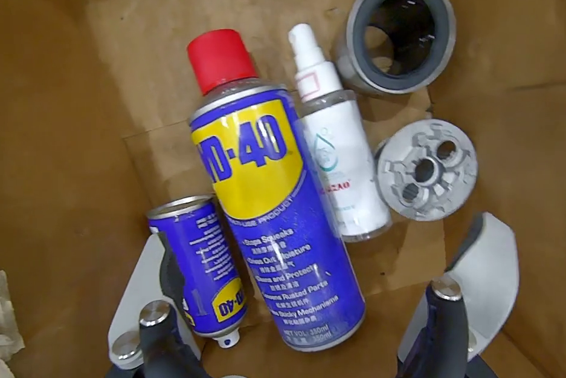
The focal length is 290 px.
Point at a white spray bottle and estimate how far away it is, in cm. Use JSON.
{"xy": [337, 152], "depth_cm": 17.7}
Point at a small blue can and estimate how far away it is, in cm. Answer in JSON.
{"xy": [202, 267], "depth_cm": 18.7}
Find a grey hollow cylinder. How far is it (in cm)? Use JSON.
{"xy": [400, 40], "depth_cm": 17.7}
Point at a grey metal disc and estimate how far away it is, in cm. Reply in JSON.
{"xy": [426, 169], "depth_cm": 16.6}
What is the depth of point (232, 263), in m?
0.203
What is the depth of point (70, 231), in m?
0.145
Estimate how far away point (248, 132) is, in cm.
14.8
